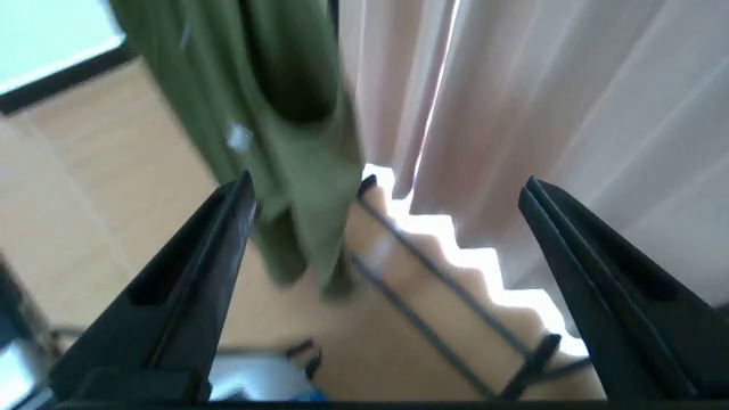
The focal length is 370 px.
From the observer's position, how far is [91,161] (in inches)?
50.51

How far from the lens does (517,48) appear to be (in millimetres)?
587

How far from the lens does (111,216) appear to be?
1.175 meters

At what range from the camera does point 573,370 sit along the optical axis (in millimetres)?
917

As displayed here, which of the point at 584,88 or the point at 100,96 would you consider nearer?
the point at 584,88

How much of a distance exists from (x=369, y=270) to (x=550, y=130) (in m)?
0.613

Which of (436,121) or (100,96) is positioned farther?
(100,96)

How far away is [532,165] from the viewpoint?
718 millimetres

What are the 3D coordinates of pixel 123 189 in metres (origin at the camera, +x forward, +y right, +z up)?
(1.223, -0.801, 0.054)

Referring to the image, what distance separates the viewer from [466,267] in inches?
41.69

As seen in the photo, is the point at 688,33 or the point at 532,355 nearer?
the point at 688,33

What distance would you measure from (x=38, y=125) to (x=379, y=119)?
1337mm

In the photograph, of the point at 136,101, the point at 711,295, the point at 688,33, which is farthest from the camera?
the point at 136,101

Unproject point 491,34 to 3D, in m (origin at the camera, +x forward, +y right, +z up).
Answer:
(0.586, 0.206, 0.274)

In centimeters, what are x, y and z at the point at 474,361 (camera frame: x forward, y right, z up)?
(93.8, 28.5, -39.8)

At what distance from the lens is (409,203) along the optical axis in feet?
3.793

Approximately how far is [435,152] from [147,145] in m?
1.038

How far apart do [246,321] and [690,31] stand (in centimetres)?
104.7

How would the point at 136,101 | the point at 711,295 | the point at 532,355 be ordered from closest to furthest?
1. the point at 711,295
2. the point at 532,355
3. the point at 136,101

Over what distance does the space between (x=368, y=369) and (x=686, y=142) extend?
2.608 ft

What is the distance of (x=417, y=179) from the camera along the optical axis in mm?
1042

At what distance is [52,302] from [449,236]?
46.05 inches

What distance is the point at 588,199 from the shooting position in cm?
68.1
